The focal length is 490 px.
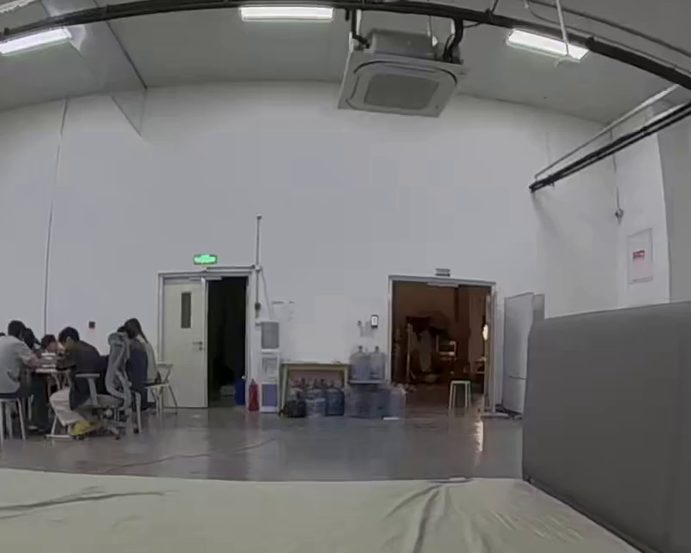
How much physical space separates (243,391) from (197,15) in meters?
5.611

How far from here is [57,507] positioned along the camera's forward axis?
38.69 inches

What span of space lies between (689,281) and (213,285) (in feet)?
24.685

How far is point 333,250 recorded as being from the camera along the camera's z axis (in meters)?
7.453

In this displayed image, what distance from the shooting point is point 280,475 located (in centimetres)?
342.2

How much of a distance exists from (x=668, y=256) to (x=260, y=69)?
6908 mm

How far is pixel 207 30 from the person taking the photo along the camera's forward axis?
634.8cm

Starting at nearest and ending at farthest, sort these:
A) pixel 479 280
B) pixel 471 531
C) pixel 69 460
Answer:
pixel 471 531, pixel 69 460, pixel 479 280

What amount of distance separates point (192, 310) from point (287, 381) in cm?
190.1

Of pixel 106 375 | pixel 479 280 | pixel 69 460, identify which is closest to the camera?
pixel 69 460

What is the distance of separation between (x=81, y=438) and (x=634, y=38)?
25.976 feet

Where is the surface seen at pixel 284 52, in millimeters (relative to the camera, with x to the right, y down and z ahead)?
(-894, -3445, 7038)

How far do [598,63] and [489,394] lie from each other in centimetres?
539.1

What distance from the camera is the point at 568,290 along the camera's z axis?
25.299 ft

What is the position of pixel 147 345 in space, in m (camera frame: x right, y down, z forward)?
(-2.450, 0.769, 5.670)

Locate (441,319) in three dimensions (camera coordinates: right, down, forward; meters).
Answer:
(1.622, 0.689, 8.111)

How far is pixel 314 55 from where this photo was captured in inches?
280.47

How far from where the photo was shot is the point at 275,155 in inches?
299.03

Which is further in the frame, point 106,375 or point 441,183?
point 441,183

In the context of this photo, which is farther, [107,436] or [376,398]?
[376,398]

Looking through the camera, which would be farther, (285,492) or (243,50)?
(243,50)

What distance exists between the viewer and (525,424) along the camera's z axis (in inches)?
55.06

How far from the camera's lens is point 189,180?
24.330 ft
